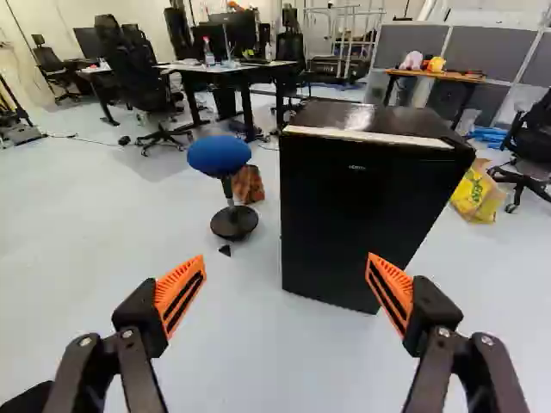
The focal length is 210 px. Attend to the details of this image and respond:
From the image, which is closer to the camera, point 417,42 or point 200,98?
point 417,42

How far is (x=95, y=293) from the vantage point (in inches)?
41.20

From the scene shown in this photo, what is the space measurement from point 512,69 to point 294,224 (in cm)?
324.7

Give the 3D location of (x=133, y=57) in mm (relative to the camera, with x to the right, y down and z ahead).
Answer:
(-1133, -1185, 1495)

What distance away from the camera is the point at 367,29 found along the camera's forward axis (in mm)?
5333

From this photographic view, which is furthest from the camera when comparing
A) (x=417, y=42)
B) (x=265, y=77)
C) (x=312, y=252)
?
(x=417, y=42)

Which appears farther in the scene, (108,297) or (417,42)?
(417,42)

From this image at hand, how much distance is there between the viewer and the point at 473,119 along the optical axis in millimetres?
2404

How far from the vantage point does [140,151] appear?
246.5 centimetres

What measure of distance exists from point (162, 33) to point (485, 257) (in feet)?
23.085

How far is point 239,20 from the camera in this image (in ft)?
6.106

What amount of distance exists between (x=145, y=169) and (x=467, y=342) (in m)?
2.566

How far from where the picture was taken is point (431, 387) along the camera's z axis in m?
0.081

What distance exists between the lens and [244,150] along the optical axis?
3.193 feet

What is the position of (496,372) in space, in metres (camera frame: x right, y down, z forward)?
(0.091, 0.068, 0.084)

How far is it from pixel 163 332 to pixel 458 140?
678 millimetres

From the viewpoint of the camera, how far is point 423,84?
2.721 meters

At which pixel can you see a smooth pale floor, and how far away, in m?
[113,224], 1.459 m
